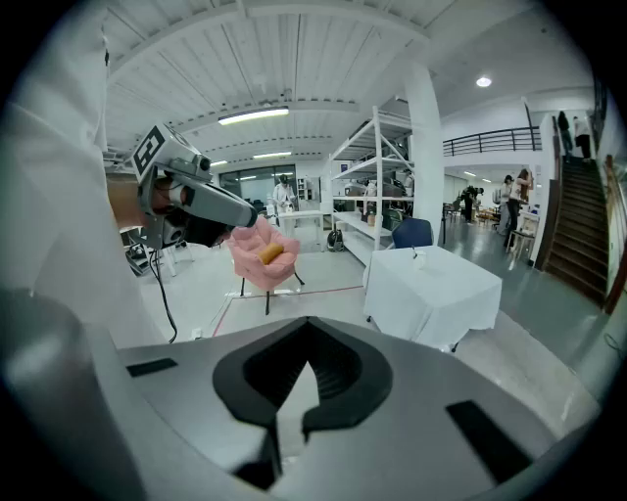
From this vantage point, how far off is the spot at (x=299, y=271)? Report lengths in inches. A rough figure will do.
roughly 88 inches
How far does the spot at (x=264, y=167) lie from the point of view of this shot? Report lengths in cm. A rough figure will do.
roughly 544 centimeters
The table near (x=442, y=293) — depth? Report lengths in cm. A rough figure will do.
roughly 53 centimeters
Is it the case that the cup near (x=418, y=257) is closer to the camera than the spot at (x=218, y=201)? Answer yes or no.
no
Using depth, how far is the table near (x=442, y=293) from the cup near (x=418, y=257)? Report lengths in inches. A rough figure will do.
roughly 9 inches
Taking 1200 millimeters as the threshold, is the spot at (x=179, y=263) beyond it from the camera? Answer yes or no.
yes
